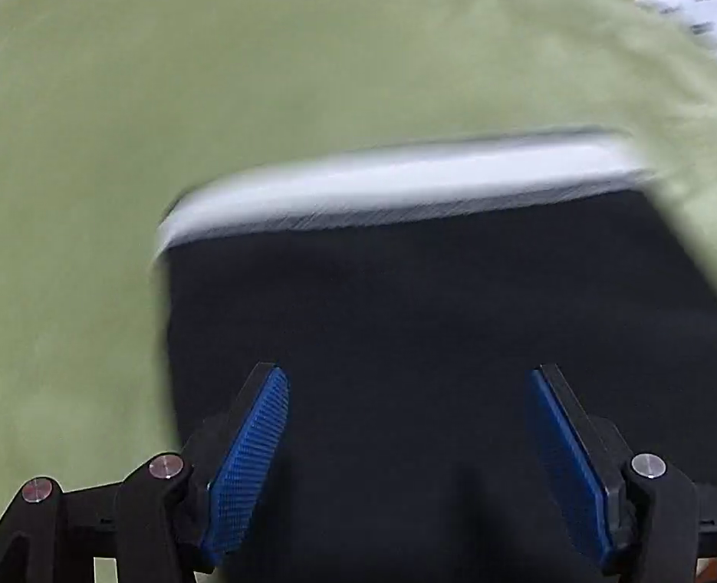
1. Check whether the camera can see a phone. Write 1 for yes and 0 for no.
0
